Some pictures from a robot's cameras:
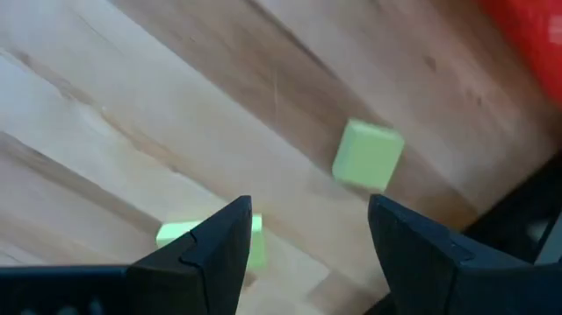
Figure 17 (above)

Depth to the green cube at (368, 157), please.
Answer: As far as I can tell, the green cube at (368, 157) is 16.6 cm from the camera.
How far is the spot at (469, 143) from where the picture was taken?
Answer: As far as I can tell, the spot at (469, 143) is 16.8 cm from the camera.
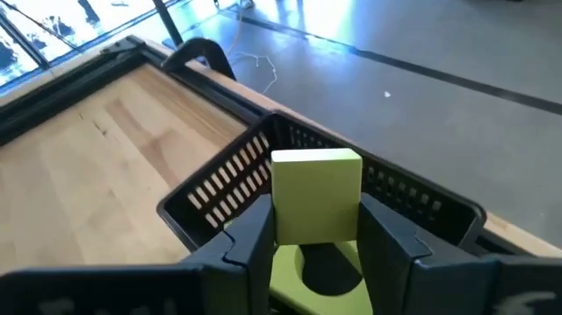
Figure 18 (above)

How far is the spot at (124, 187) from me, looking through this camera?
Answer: The estimated depth of the spot at (124, 187) from the camera is 28.4 cm.
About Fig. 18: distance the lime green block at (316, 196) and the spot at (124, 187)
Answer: The straight-line distance between the lime green block at (316, 196) and the spot at (124, 187) is 25.5 cm.
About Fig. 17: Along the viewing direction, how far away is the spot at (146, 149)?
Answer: The distance between the camera and the spot at (146, 149) comes out to 15.6 cm.
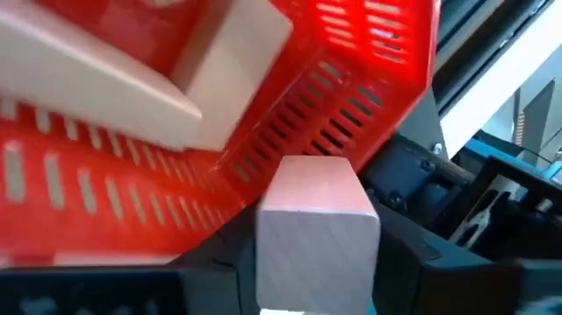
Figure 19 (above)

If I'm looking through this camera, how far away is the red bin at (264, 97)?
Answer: Measured from the camera, the red bin at (264, 97) is 15.3 cm away.
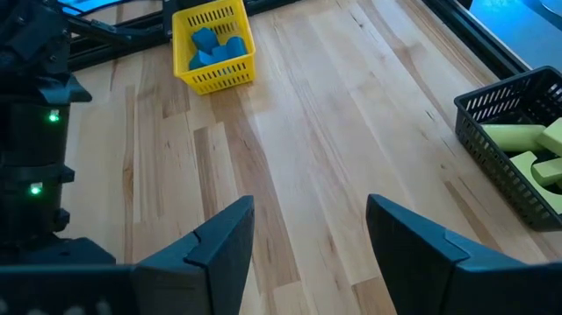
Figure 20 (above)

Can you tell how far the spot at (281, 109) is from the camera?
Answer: The distance between the camera and the spot at (281, 109) comes out to 39.7 cm.
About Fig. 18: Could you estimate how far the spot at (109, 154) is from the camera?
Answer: The camera is separated from the spot at (109, 154) by 32.3 cm.
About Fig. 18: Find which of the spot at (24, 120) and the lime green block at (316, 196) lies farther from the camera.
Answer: From the camera's viewpoint, the farther of the spot at (24, 120) and the lime green block at (316, 196) is the spot at (24, 120).
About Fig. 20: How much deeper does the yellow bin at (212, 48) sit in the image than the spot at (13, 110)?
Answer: Relative to the spot at (13, 110), the yellow bin at (212, 48) is further back by 25.7 cm.
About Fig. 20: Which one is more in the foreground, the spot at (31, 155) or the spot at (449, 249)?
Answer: From the camera's viewpoint, the closer of the spot at (31, 155) and the spot at (449, 249) is the spot at (449, 249).
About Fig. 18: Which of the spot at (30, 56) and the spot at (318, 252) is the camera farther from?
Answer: Between the spot at (318, 252) and the spot at (30, 56), the one that lies farther from the camera is the spot at (30, 56).
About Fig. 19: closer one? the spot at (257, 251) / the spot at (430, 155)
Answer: Of the spot at (257, 251) and the spot at (430, 155), the camera is closer to the spot at (257, 251).
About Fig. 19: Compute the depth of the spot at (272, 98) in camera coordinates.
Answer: The z-distance from the camera to the spot at (272, 98) is 15.6 cm.
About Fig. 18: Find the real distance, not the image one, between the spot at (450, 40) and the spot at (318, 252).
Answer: The spot at (450, 40) and the spot at (318, 252) are 216.1 cm apart.
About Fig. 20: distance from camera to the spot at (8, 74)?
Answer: The z-distance from the camera to the spot at (8, 74) is 20.1 cm.
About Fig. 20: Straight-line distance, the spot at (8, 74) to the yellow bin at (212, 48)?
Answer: Measured point to point, the spot at (8, 74) and the yellow bin at (212, 48) are 29.7 cm apart.
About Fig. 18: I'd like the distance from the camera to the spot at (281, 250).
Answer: The camera is separated from the spot at (281, 250) by 16.9 cm.
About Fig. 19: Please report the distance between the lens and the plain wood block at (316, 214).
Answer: The distance between the camera and the plain wood block at (316, 214) comes out to 7.3 cm.
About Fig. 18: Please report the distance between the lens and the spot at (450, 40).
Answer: The camera sees the spot at (450, 40) at a depth of 187.1 cm.
